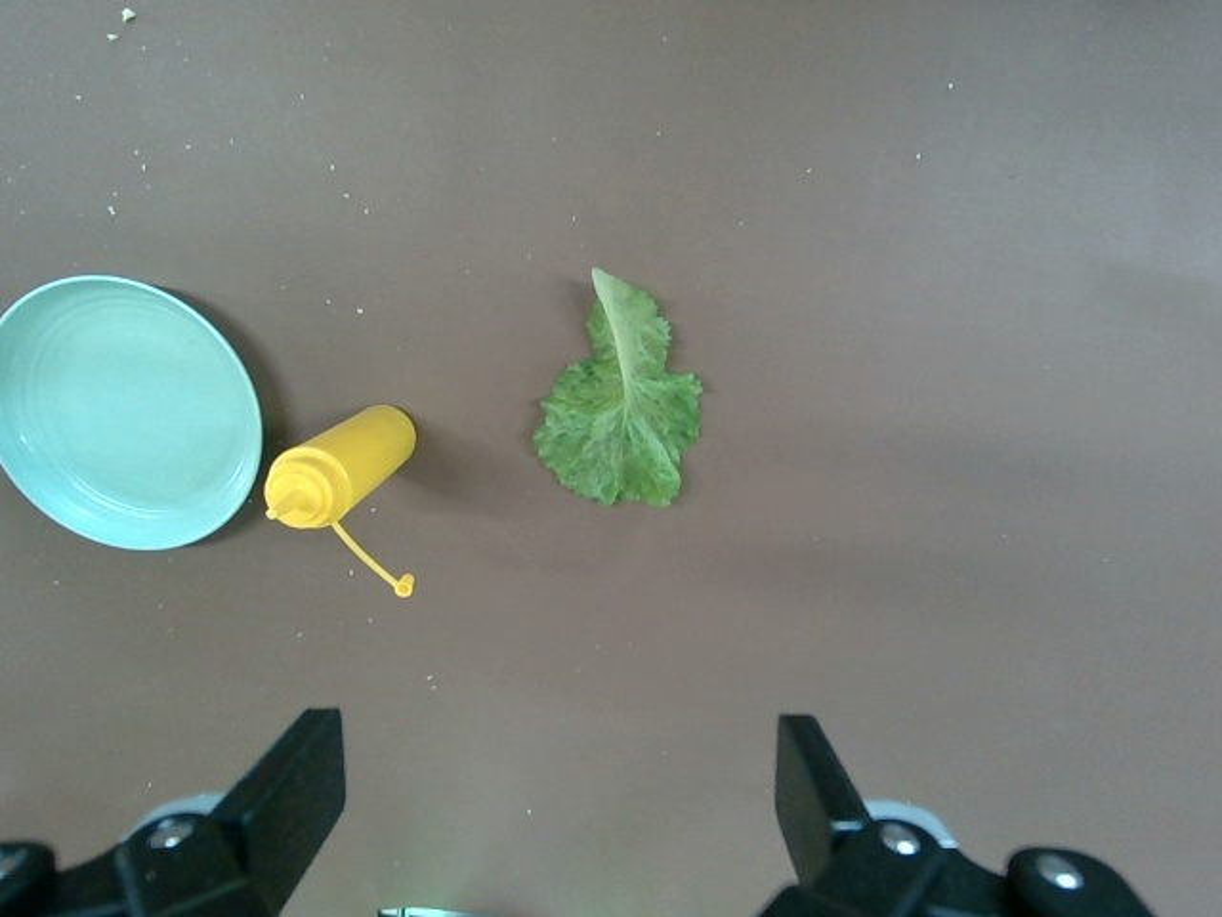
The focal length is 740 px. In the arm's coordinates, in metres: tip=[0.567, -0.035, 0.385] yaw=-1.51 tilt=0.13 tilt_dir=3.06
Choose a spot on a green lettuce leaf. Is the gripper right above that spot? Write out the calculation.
Green lettuce leaf: at (623, 402)
Where the gripper would land: (604, 419)
Error right in the image ≈ 0.014 m
Error up in the image ≈ 0.012 m
Image right, in the arm's axes = (cos(yaw), sin(yaw)) = (cos(-1.51), sin(-1.51)) = (0.061, -0.998)
Image up, in the arm's axes = (-sin(yaw), cos(yaw)) = (0.998, 0.061)
Move = error right × image right + error up × image up = 0.014 × (0.061, -0.998) + 0.012 × (0.998, 0.061) = (0.013, -0.013) m
Goal = tip + move = (0.567, -0.035) + (0.013, -0.013) = (0.580, -0.048) m
Distance to move = √(0.013² + (-0.013)²) = 0.018 m
Lined up (within 0.02 m)? 0.018 < 0.02, so yes
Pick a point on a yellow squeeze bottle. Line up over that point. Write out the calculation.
Yellow squeeze bottle: at (344, 465)
Where the gripper would land: (604, 419)
Error right in the image ≈ -0.144 m
Error up in the image ≈ -0.003 m
Image right, in the arm's axes = (cos(yaw), sin(yaw)) = (cos(-1.51), sin(-1.51)) = (0.061, -0.998)
Image up, in the arm's axes = (-sin(yaw), cos(yaw)) = (0.998, 0.061)
Move = error right × image right + error up × image up = -0.144 × (0.061, -0.998) + (-0.003) × (0.998, 0.061) = (-0.012, 0.144) m
Goal = tip + move = (0.567, -0.035) + (-0.012, 0.144) = (0.555, 0.109) m
Distance to move = √((-0.012)² + 0.144²) = 0.144 m
Lined up before moving (within 0.02 m)? 0.144 ≥ 0.02, so no
